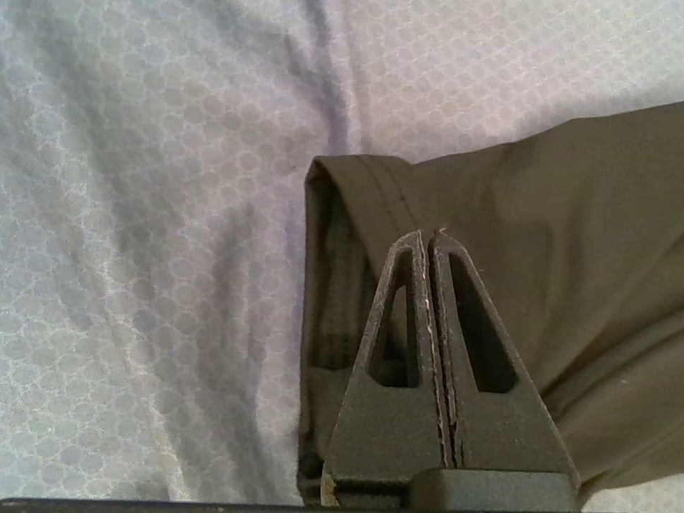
real distance the spot at pixel x=566, y=226 to the spot at pixel x=264, y=415 = 13.8 cm
estimated depth of the spot at pixel x=276, y=44 = 17.4 cm
the spot at pixel x=140, y=469 camera depth = 16.8 cm
the spot at pixel x=263, y=63 distance to camera = 17.4 cm
lens-to-spot at pixel x=566, y=226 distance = 17.9 cm
the spot at pixel x=264, y=415 z-depth = 17.3 cm
viewer distance to the spot at pixel x=490, y=128 = 19.3 cm
the spot at pixel x=425, y=149 distance from viewpoint = 18.8 cm
